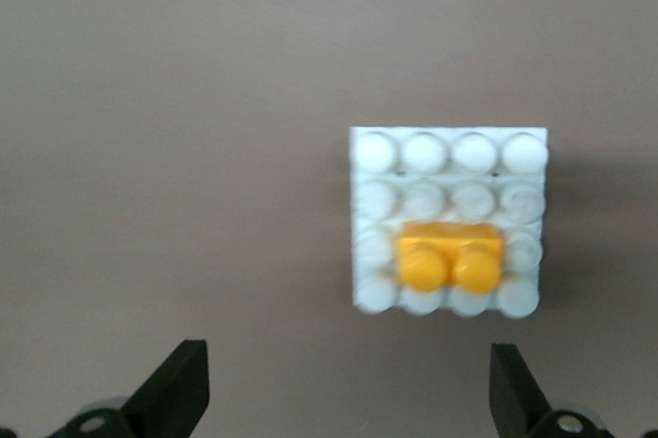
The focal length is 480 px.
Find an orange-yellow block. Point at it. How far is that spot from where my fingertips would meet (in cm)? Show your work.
Where the fingertips would meet: at (351, 352), depth ≈ 16.4 cm
Orange-yellow block: at (440, 253), depth ≈ 29.1 cm
Forward = object depth − fingertip depth = 29.1 − 16.4 = 12.7 cm
Right of the fingertips ≈ 4.6 cm
Down from the fingertips ≈ -1.3 cm
Straight-line distance = √(forward² + right² + down²) = √(12.7² + 4.6² + (-1.3)²) = 13.6 cm
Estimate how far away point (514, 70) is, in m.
0.305
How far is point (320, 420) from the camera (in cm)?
37.4
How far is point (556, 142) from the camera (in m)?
0.311
